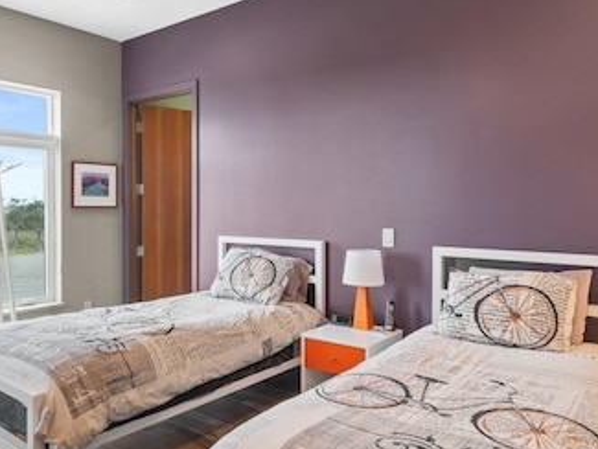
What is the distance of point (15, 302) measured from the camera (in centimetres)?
416

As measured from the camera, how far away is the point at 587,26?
2.78m

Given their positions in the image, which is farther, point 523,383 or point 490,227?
point 490,227

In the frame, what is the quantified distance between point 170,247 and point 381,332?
284 centimetres

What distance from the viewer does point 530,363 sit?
7.45 ft

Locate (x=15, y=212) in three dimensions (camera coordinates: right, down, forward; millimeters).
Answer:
(-2497, -107, 4203)

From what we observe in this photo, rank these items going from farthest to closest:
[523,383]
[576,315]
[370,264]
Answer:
[370,264] → [576,315] → [523,383]

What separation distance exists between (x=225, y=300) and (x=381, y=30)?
2.14m

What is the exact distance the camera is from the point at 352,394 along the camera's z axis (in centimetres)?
187

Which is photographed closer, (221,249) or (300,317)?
(300,317)

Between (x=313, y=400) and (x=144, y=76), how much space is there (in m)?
3.91

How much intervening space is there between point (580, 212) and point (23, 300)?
429cm

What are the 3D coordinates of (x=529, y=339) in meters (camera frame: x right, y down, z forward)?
(1.05, 0.53, 2.49)

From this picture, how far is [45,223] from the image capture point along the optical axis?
4479 mm

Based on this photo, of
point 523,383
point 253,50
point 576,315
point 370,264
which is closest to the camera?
point 523,383

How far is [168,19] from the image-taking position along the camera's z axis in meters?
4.36

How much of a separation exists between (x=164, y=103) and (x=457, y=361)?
4172 millimetres

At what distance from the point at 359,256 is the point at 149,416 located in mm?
1546

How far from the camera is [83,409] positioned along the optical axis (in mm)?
2069

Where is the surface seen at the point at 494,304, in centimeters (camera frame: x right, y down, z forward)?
(95, 39, 263)

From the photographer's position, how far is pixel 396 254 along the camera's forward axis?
3416mm

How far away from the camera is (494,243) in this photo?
3.07 metres

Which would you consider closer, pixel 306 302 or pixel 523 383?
pixel 523 383
